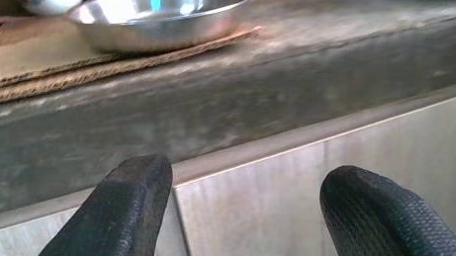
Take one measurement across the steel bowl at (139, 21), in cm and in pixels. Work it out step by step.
True span ≈ 14.5 cm
Edges: (82, 30), (245, 7)
Span in pixels = √((245 − 82)² + (30 − 7)²) = 165 px
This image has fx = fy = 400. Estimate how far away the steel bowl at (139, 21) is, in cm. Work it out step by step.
Depth = focal length × true span / span in pixels = 400 × 14.5 / 165 = 35.2 cm
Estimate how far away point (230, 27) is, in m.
0.367
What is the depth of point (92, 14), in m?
0.435
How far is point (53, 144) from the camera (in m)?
0.313
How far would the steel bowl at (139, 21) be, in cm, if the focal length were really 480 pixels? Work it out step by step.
Depth = focal length × true span / span in pixels = 480 × 14.5 / 165 = 42.2 cm
